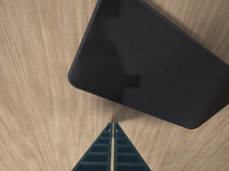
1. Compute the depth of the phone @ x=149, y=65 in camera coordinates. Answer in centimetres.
~9.7 centimetres
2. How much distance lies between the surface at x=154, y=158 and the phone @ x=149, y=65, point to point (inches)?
~6.7 inches
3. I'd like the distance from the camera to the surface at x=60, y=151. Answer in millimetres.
~162 millimetres
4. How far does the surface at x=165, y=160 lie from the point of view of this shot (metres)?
~0.205 metres
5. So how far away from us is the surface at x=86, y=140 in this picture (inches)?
~6.1 inches
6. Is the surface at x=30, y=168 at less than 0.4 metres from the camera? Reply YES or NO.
YES
